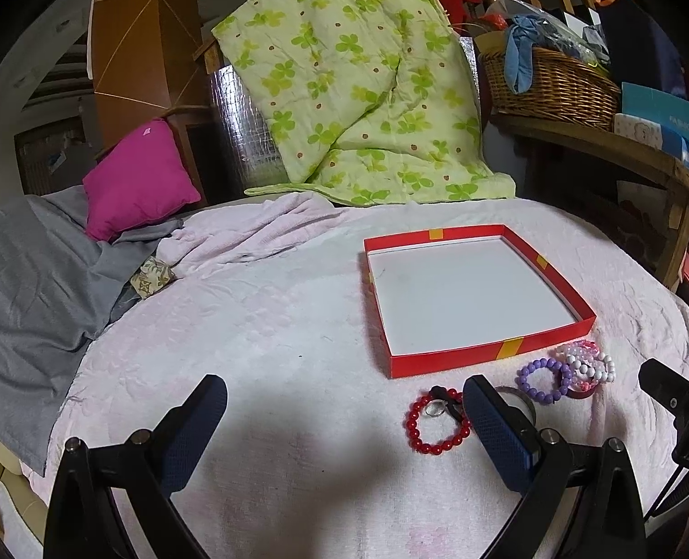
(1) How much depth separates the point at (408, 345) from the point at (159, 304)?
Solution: The point at (159, 304) is 19.9 cm farther back.
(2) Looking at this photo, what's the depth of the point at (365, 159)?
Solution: Depth: 84.3 cm.
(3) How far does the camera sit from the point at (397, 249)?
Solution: 46.5 cm.
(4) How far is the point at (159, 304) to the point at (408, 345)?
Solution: About 49.3 cm.
